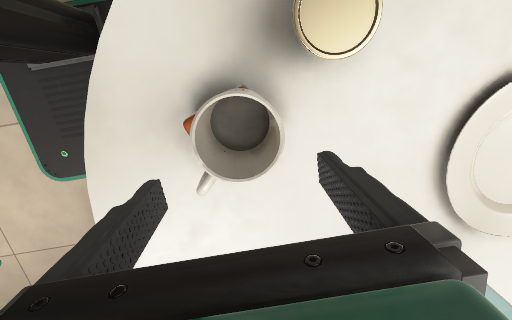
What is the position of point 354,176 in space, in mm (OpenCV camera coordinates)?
(50, 8, 132)

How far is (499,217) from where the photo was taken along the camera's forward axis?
41.0 cm

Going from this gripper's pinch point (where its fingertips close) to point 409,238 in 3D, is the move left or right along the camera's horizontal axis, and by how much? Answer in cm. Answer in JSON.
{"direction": "right", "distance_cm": 5.1}

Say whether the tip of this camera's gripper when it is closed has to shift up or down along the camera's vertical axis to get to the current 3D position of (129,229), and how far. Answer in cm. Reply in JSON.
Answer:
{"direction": "down", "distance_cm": 2.0}

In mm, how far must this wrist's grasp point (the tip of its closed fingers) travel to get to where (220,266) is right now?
116

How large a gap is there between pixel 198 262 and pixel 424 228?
0.07 meters

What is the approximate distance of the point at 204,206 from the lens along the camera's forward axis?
0.40 m

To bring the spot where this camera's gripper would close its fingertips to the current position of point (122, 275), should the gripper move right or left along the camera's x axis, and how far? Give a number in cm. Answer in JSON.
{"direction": "left", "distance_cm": 2.6}

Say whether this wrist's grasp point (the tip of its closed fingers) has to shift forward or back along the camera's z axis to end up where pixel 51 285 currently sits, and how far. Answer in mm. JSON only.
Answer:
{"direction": "back", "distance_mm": 112}

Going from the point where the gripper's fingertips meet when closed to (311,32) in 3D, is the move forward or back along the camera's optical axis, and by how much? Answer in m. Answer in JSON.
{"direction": "forward", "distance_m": 0.093}

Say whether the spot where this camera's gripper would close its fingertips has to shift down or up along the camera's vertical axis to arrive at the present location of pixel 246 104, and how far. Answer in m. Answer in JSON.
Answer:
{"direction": "up", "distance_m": 0.078}

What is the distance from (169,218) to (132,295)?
363 mm

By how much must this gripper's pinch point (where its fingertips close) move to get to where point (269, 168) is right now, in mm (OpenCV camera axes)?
(23, -8, 41)

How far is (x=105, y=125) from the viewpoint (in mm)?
359

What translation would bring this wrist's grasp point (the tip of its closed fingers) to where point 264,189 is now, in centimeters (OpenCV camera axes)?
(2.4, 3.0, 21.3)

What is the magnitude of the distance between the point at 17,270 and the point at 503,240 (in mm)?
1860

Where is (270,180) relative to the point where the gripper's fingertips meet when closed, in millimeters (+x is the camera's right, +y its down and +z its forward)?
(33, 16, 208)

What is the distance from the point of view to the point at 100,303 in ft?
0.21

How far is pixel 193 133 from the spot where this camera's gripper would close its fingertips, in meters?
0.06

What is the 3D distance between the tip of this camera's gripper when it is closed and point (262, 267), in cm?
12.0
